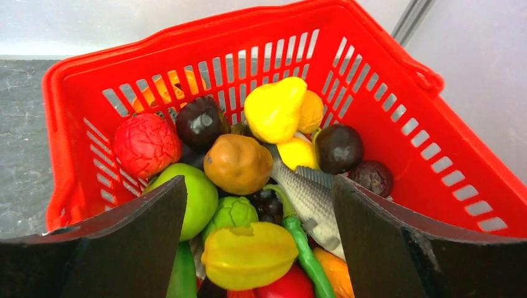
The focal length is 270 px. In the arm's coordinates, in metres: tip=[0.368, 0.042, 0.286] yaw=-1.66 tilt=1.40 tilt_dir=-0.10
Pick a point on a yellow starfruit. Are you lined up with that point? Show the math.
Yellow starfruit: pixel (248, 254)
Going straight down, the gripper lands at: (252, 230)
Offset right in the picture: about -0.003 m
Offset up in the picture: about -0.023 m
Picture right, in the arm's axes = (cos(yaw), sin(yaw)) = (cos(-1.66), sin(-1.66)) = (-0.089, -0.996)
Picture up, in the arm's axes = (-sin(yaw), cos(yaw)) = (0.996, -0.089)
Move = offset right * picture right + offset up * picture up = -0.003 * (-0.089, -0.996) + (-0.023) * (0.996, -0.089) = (-0.023, 0.005) m
Target = tip + move = (0.368, 0.042) + (-0.023, 0.005) = (0.345, 0.047) m
Length of the move = sqrt((-0.023)^2 + 0.005^2) = 0.024 m
Lined up (within 0.02 m)? 0.024 >= 0.02, so no
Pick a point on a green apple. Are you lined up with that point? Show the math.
Green apple: pixel (196, 195)
Going straight down, the gripper lands at: (252, 230)
Offset right in the picture: about -0.057 m
Offset up in the picture: about 0.032 m
Picture right, in the arm's axes = (cos(yaw), sin(yaw)) = (cos(-1.66), sin(-1.66)) = (-0.089, -0.996)
Picture up, in the arm's axes = (-sin(yaw), cos(yaw)) = (0.996, -0.089)
Move = offset right * picture right + offset up * picture up = -0.057 * (-0.089, -0.996) + 0.032 * (0.996, -0.089) = (0.037, 0.054) m
Target = tip + move = (0.368, 0.042) + (0.037, 0.054) = (0.405, 0.096) m
Length of the move = sqrt(0.037^2 + 0.054^2) = 0.065 m
Lined up (within 0.02 m)? 0.065 >= 0.02, so no
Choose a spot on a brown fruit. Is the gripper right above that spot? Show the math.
Brown fruit: pixel (238, 163)
Going straight down, the gripper lands at: (252, 230)
Offset right in the picture: about -0.017 m
Offset up in the picture: about 0.063 m
Picture right, in the arm's axes = (cos(yaw), sin(yaw)) = (cos(-1.66), sin(-1.66)) = (-0.089, -0.996)
Picture up, in the arm's axes = (-sin(yaw), cos(yaw)) = (0.996, -0.089)
Move = offset right * picture right + offset up * picture up = -0.017 * (-0.089, -0.996) + 0.063 * (0.996, -0.089) = (0.064, 0.011) m
Target = tip + move = (0.368, 0.042) + (0.064, 0.011) = (0.432, 0.053) m
Length of the move = sqrt(0.064^2 + 0.011^2) = 0.065 m
Lined up (within 0.02 m)? 0.065 >= 0.02, so no
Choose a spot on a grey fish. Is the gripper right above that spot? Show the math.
Grey fish: pixel (307, 202)
Going straight down, the gripper lands at: (252, 230)
Offset right in the picture: about 0.065 m
Offset up in the picture: about 0.042 m
Picture right, in the arm's axes = (cos(yaw), sin(yaw)) = (cos(-1.66), sin(-1.66)) = (-0.089, -0.996)
Picture up, in the arm's axes = (-sin(yaw), cos(yaw)) = (0.996, -0.089)
Move = offset right * picture right + offset up * picture up = 0.065 * (-0.089, -0.996) + 0.042 * (0.996, -0.089) = (0.036, -0.068) m
Target = tip + move = (0.368, 0.042) + (0.036, -0.068) = (0.404, -0.026) m
Length of the move = sqrt(0.036^2 + (-0.068)^2) = 0.077 m
Lined up (within 0.02 m)? 0.077 >= 0.02, so no
